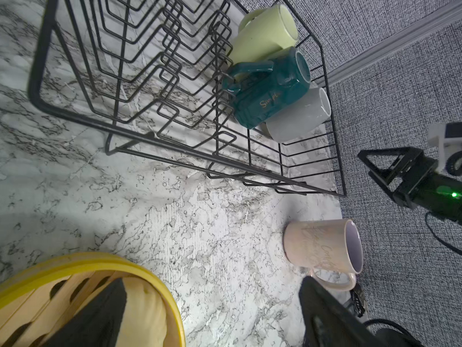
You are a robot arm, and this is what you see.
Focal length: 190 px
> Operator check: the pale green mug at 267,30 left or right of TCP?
right
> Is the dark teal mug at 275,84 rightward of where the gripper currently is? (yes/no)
yes
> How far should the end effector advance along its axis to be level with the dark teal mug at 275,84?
0.242 m
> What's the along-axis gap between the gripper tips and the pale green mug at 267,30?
0.298 m
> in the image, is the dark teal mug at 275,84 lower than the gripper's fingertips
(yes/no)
no
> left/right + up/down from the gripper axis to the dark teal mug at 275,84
right by 0.096 m, then up by 0.075 m
